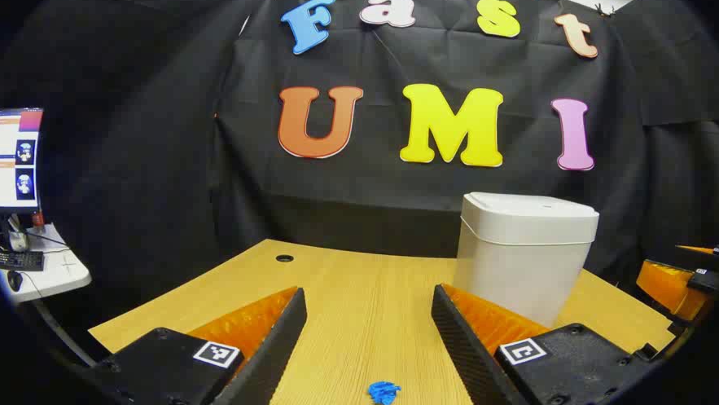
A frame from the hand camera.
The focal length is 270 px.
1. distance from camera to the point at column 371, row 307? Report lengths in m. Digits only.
0.467
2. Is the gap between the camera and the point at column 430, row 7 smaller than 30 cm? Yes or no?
no
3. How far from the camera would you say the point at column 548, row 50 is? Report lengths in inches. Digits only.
24.5
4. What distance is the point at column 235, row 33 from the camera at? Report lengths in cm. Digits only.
71.5
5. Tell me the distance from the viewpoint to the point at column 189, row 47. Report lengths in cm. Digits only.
56.1
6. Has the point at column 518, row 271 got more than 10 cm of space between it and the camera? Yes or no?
yes
